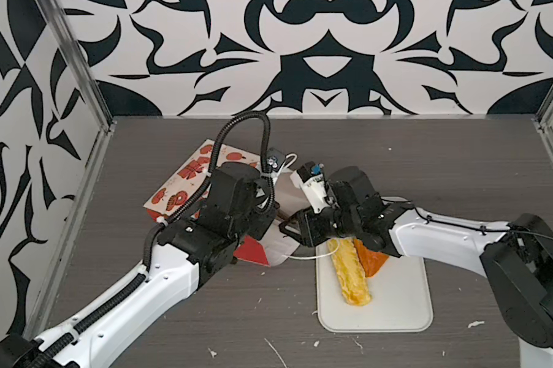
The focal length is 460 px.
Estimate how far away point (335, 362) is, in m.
0.846
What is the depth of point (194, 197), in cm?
63.8
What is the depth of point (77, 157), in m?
1.156
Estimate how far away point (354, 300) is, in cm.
88.6
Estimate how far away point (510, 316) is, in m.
0.542
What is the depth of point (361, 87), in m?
1.208
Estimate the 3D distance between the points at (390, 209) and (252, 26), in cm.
58.2
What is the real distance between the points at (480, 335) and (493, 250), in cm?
42.4
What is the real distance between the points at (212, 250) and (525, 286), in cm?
36.5
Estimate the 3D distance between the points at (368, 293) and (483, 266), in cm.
40.1
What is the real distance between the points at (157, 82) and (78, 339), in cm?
84.9
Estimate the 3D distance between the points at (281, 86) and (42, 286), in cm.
70.9
